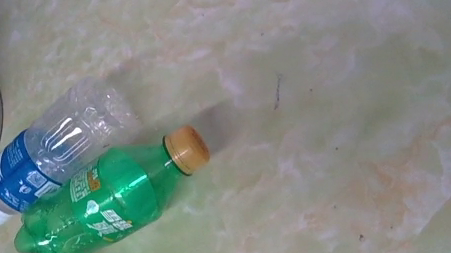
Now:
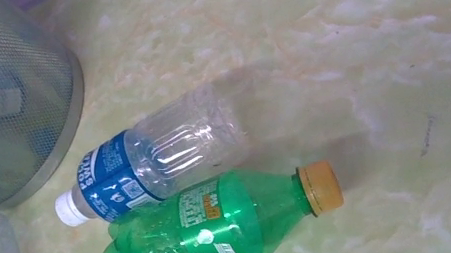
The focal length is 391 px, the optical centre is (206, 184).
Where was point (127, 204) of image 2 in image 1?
[35, 194]
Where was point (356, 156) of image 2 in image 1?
[225, 119]
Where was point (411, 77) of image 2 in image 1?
[262, 44]
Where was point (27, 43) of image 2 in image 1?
out of view
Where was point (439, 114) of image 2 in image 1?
[285, 71]
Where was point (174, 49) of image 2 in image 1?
[75, 52]
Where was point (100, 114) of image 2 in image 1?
[18, 122]
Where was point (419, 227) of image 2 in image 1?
[277, 170]
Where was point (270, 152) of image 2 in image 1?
[158, 129]
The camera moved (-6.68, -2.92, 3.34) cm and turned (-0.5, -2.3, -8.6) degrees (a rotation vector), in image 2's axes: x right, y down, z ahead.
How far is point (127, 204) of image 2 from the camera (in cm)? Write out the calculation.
Same point in image 1: (35, 194)
Lens distortion: small
Without the rotation = (35, 194) rotated by (0.5, 2.3, 8.6) degrees = (54, 166)
Disparity in x = 54 - 127 = -73 px
Pixels from centre = 54 - 206 = -152 px
Depth = (focal length · move right - pixels from centre · move ahead) / disparity = (391 · (-6.68) - (-152) · 3.34) / (-73) = (-2611.88 - (-507.68)) / (-73) = -2104.2 / (-73) = 28.8 cm
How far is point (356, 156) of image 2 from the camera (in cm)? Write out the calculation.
Same point in image 1: (225, 119)
Lens distortion: small
Without the rotation = (225, 119) rotated by (0.5, 2.3, 8.6) degrees = (251, 120)
Disparity in x = 251 - 356 = -105 px
Pixels from centre = 251 - 206 = 45 px
Depth = (focal length · move right - pixels from centre · move ahead) / disparity = (391 · (-6.68) - 45 · 3.34) / (-105) = (-2611.88 - 150.3) / (-105) = -2762.18 / (-105) = 26.3 cm
